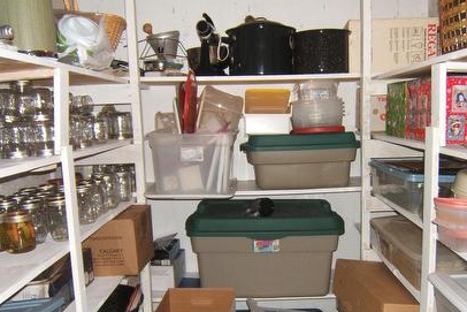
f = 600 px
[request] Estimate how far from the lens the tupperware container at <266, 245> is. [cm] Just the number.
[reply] 262.4
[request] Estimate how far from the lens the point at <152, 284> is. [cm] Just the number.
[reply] 278.2
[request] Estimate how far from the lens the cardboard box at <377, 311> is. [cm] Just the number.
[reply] 222.9
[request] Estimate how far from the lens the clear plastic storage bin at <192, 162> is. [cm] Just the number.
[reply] 257.0
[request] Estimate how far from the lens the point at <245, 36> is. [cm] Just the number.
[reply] 257.0
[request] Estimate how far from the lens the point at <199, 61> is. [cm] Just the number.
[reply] 264.9
